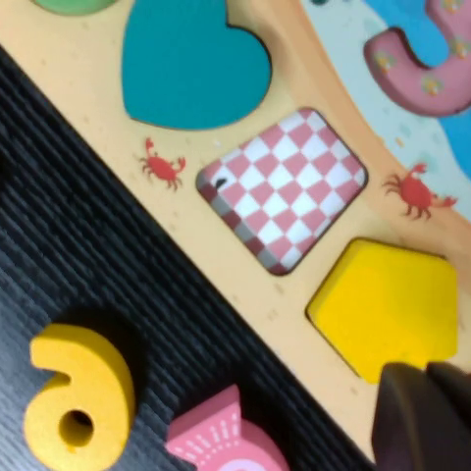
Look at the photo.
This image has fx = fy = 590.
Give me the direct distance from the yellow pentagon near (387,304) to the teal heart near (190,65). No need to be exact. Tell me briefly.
Looks like 7 centimeters.
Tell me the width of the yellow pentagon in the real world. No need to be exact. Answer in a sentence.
That'd be about 4 centimeters.
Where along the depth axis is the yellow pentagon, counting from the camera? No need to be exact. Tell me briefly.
About 14 centimeters.
